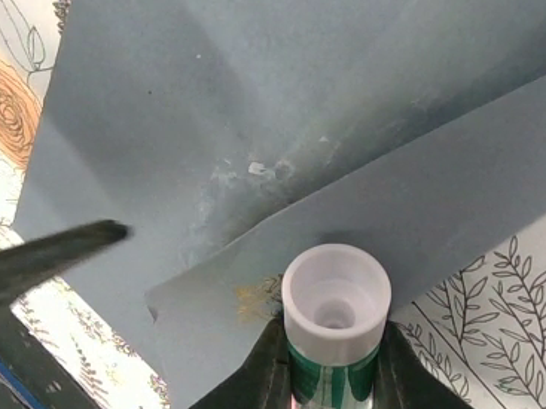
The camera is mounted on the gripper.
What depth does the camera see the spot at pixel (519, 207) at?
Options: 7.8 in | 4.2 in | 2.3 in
4.2 in
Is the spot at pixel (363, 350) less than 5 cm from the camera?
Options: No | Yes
No
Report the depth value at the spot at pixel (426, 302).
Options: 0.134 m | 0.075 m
0.134 m
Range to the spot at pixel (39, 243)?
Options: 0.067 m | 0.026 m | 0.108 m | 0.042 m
0.108 m
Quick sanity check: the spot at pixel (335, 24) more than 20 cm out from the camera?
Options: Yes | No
No
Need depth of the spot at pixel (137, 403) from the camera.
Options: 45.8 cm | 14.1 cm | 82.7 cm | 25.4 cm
25.4 cm
